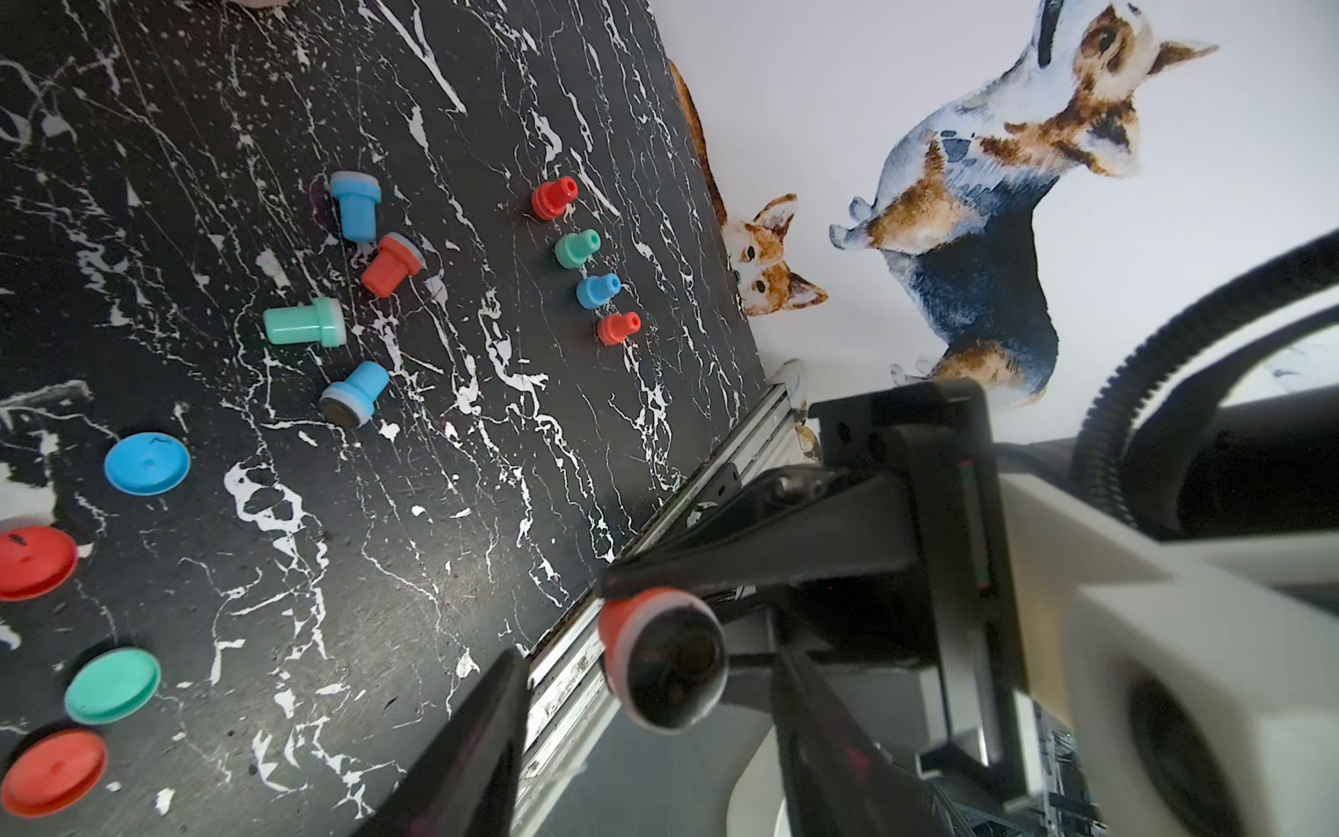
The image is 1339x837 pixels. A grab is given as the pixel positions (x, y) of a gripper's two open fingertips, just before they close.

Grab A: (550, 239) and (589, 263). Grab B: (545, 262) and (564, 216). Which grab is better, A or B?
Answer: A

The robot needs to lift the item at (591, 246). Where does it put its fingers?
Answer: [[561, 280], [580, 227]]

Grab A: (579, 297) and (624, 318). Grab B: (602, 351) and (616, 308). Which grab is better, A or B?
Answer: B

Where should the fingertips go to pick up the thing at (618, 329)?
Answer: [[587, 322], [632, 339]]

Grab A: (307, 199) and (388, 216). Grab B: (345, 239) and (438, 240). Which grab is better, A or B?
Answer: A

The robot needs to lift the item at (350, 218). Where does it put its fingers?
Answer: [[315, 214], [389, 213]]

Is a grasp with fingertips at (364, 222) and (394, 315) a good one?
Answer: No

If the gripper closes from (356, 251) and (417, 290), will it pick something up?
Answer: Yes

